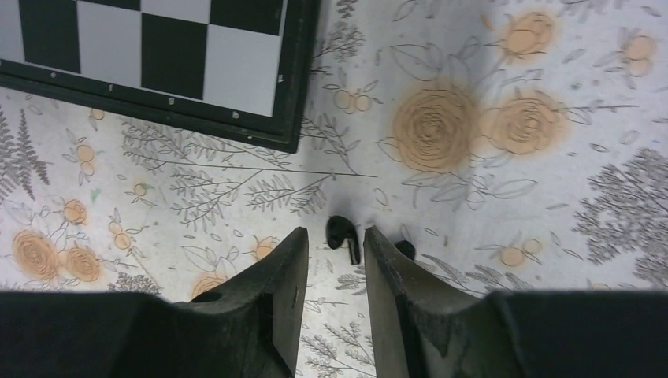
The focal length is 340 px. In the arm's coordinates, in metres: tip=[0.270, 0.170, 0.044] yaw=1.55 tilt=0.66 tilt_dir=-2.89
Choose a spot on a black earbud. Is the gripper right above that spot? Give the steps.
Black earbud: pixel (339, 231)
Going straight down, the gripper lands at: (351, 209)
Gap right in the image ≈ -0.004 m
Gap up in the image ≈ -0.010 m
Image right, in the arm's axes = (cos(yaw), sin(yaw)) = (cos(1.55), sin(1.55)) = (0.021, 1.000)
Image up, in the arm's axes = (-sin(yaw), cos(yaw)) = (-1.000, 0.021)
Move = gap right × image right + gap up × image up = -0.004 × (0.021, 1.000) + (-0.010) × (-1.000, 0.021) = (0.010, -0.004) m
New position = tip + move = (0.270, 0.170) + (0.010, -0.004) = (0.280, 0.166) m
Distance to move = √(0.010² + (-0.004)²) = 0.011 m
Lined up (within 0.02 m)? 0.011 < 0.02, so yes
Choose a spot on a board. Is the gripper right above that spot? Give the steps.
Board: pixel (193, 64)
Going straight down, the gripper lands at: (351, 209)
Gap right in the image ≈ -0.074 m
Gap up in the image ≈ 0.075 m
Image right, in the arm's axes = (cos(yaw), sin(yaw)) = (cos(1.55), sin(1.55)) = (0.021, 1.000)
Image up, in the arm's axes = (-sin(yaw), cos(yaw)) = (-1.000, 0.021)
Move = gap right × image right + gap up × image up = -0.074 × (0.021, 1.000) + 0.075 × (-1.000, 0.021) = (-0.077, -0.072) m
New position = tip + move = (0.270, 0.170) + (-0.077, -0.072) = (0.193, 0.098) m
Distance to move = √((-0.077)² + (-0.072)²) = 0.105 m
Lined up (within 0.02 m)? 0.105 ≥ 0.02, so no
